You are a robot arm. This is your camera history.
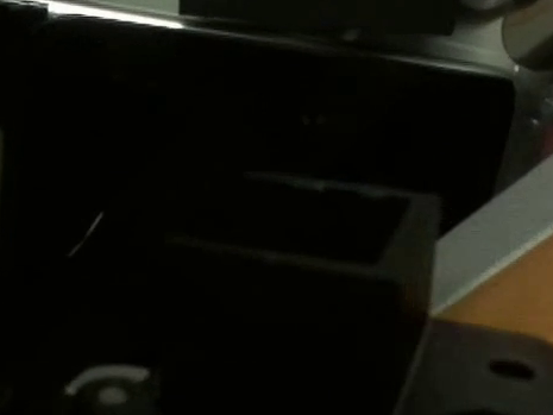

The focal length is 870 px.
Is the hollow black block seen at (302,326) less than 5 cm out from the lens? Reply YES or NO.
NO
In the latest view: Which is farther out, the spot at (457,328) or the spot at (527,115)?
spot at (527,115)
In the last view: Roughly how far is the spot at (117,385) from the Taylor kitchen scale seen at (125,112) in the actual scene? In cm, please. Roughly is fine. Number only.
15
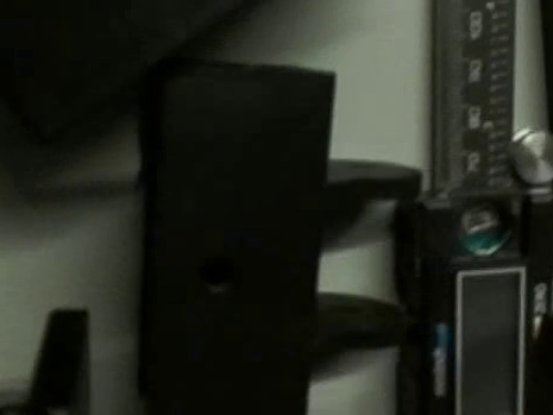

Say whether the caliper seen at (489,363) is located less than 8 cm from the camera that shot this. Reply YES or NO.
NO
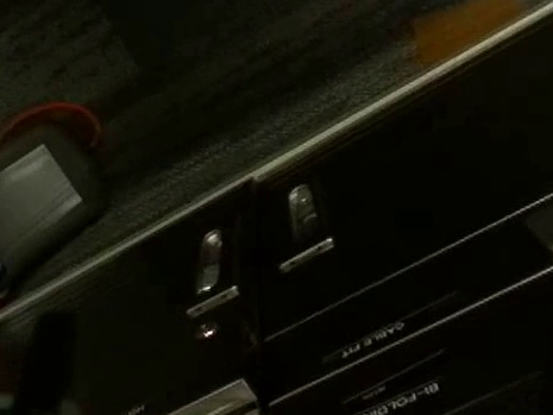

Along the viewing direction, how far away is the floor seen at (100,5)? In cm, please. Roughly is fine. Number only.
114
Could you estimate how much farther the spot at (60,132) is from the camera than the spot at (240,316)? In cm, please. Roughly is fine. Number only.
47
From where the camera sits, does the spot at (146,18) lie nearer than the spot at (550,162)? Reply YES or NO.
NO
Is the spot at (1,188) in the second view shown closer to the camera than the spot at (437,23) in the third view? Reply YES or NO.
YES
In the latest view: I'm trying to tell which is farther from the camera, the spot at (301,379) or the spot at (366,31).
spot at (366,31)
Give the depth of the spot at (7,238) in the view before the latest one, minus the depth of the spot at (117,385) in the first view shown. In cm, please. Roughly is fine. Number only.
6
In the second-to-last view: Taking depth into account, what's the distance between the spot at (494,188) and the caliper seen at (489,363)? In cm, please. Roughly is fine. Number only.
4
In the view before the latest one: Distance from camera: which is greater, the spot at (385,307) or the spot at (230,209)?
spot at (385,307)
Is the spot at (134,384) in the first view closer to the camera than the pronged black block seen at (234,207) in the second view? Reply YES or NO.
YES
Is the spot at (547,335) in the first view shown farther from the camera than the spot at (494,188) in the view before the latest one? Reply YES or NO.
NO
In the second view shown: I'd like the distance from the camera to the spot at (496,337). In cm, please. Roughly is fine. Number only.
19
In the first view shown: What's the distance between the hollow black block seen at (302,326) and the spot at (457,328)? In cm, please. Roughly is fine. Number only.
4
